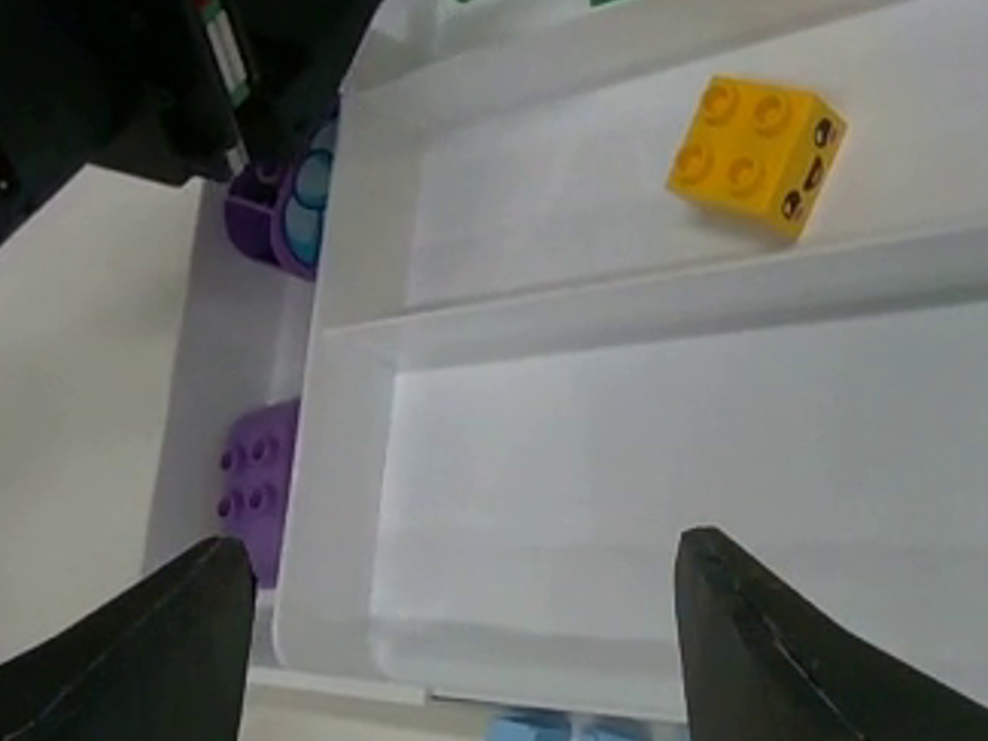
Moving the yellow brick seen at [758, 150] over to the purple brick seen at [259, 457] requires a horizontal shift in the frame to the left.
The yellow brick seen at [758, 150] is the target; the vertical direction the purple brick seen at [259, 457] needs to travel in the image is up.
